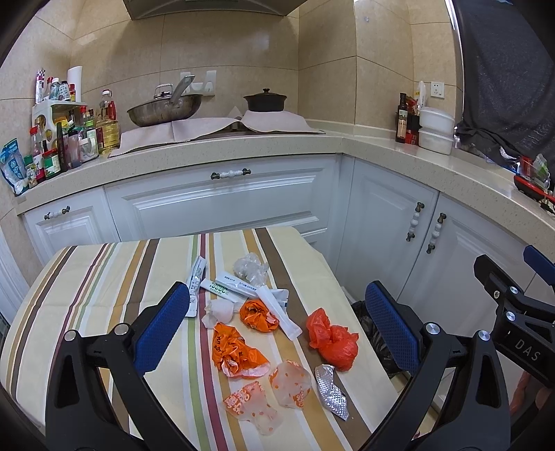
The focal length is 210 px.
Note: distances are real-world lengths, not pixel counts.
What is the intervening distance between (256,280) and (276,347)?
0.128 meters

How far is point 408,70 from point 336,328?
122.3 cm

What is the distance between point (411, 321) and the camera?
0.071 m

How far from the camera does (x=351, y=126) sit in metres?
0.784

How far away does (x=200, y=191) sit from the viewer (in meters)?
0.594

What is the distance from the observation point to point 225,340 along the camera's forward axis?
23.8cm

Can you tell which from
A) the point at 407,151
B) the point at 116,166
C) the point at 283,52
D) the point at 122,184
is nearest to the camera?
the point at 116,166

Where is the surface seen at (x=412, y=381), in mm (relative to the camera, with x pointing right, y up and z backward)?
(42, -48, -43)

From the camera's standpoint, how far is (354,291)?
83.9 cm

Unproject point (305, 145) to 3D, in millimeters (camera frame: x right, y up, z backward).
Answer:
(87, 251, -642)

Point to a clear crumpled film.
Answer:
[250, 269]

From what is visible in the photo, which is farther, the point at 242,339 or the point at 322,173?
the point at 322,173

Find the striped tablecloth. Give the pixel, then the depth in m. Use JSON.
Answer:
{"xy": [104, 278], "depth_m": 0.348}

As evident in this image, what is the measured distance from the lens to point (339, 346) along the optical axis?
0.731 feet

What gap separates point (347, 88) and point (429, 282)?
0.804 metres

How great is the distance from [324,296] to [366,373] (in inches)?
6.21

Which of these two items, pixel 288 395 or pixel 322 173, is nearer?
pixel 288 395

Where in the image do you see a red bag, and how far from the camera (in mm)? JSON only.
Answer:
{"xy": [333, 342], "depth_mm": 236}

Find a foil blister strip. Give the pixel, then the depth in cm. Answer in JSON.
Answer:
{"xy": [331, 390], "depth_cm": 19.2}

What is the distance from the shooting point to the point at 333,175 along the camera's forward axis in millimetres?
772

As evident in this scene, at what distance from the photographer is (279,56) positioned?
37.00 inches
